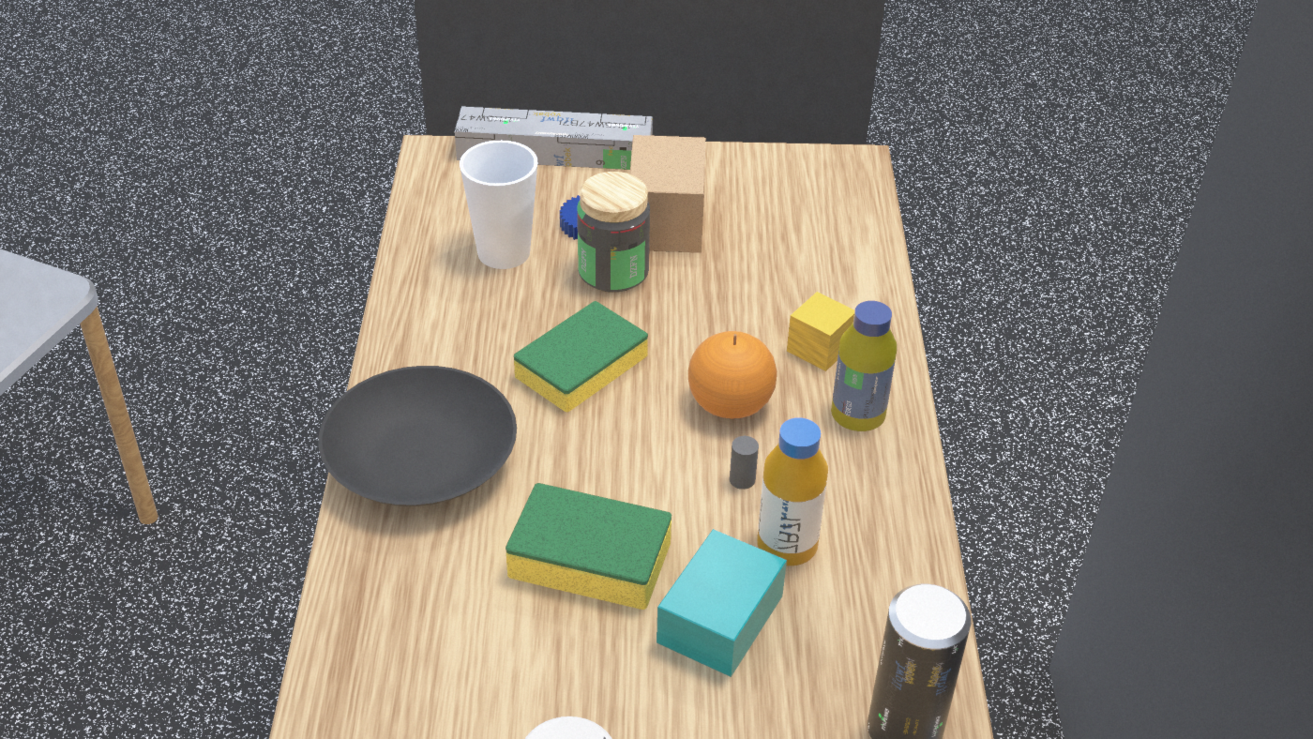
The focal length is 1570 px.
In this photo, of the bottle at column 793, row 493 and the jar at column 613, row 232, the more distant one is the jar.
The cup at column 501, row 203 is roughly 6 cm across.
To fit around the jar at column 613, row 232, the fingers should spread 6 cm.
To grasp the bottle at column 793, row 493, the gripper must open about 5 cm.
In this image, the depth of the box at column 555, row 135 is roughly 157 cm.
